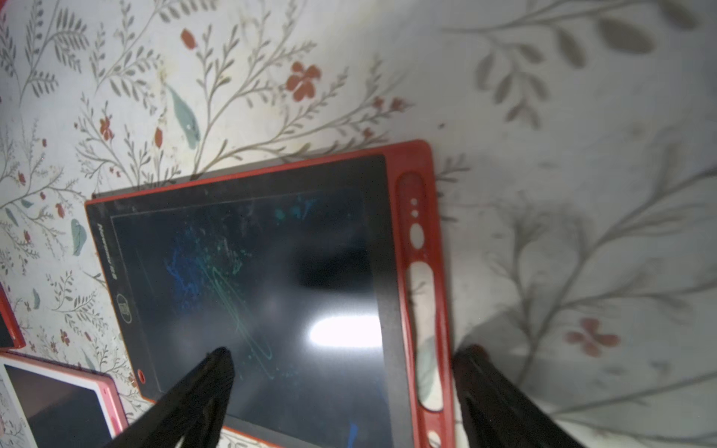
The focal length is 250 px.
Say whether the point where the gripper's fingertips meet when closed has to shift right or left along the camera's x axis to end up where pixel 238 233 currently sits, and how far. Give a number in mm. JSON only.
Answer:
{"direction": "left", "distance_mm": 55}

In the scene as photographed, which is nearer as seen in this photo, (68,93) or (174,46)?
(174,46)

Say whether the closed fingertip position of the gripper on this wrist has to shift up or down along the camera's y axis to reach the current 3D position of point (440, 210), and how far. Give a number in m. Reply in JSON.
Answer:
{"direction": "up", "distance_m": 0.054}

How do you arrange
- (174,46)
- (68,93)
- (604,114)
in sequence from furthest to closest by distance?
(68,93), (174,46), (604,114)

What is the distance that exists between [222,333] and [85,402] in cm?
22.3

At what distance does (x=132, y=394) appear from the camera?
0.208 meters

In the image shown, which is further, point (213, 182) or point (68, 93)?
point (68, 93)

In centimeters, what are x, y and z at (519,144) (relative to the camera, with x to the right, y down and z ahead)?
(5.2, -2.1, 7.6)

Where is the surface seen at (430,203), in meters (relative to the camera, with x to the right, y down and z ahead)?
(0.029, -0.005, 0.088)

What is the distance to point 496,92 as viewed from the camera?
0.076m

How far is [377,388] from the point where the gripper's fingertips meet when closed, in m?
0.026

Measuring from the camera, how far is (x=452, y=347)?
0.316 feet

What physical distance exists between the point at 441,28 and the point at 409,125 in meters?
0.028

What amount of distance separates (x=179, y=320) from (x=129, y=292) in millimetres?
50

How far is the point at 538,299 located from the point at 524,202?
0.030m

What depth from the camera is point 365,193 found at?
0.312 ft

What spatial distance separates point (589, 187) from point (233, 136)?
132 mm

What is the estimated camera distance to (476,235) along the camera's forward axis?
0.086 meters

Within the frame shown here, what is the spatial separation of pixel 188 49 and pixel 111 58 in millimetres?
60

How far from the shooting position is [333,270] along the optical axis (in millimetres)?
106

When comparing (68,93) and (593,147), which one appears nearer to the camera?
(593,147)

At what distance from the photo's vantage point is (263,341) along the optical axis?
13.1cm

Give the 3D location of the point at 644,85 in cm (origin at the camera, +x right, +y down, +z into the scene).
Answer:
(7.6, -3.2, 6.4)

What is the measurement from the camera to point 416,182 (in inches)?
3.49

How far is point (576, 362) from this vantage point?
0.081m

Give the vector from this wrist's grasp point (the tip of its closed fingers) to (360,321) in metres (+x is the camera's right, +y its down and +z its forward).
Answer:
(0.005, -0.011, 0.011)

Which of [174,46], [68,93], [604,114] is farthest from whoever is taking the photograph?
[68,93]
